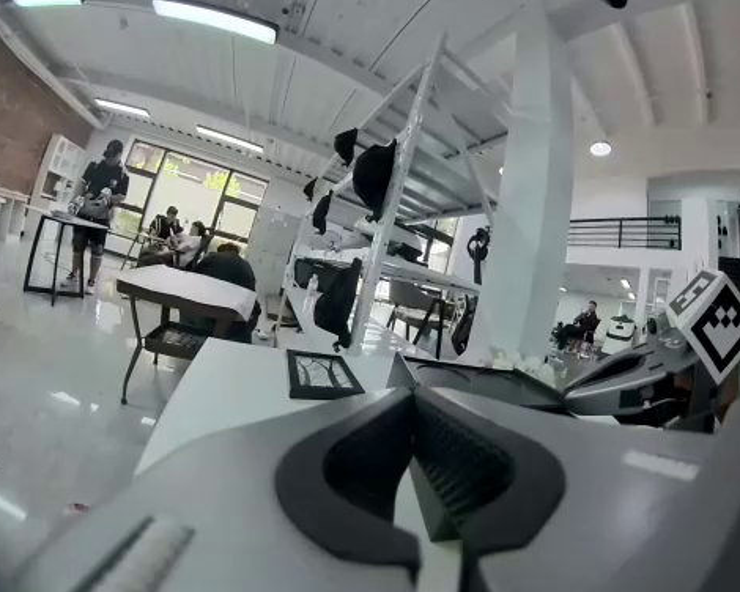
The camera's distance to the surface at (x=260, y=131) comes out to 3.23 m.
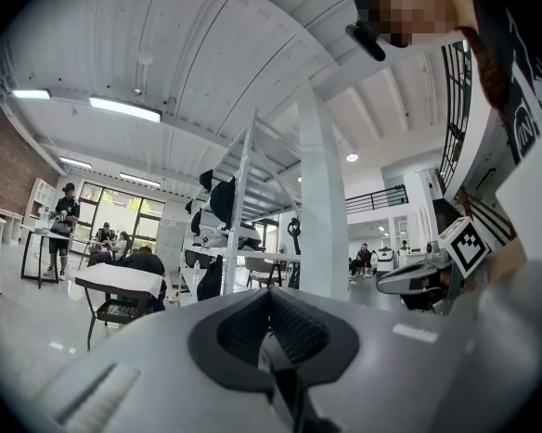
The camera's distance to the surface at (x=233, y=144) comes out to 1.06 m.
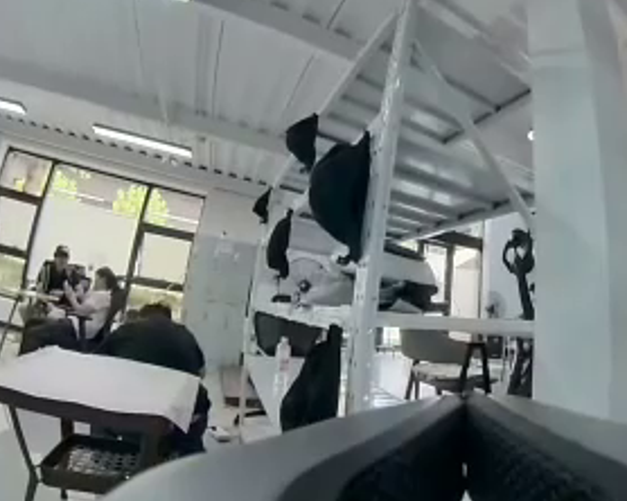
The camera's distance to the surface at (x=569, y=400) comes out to 0.57 m.
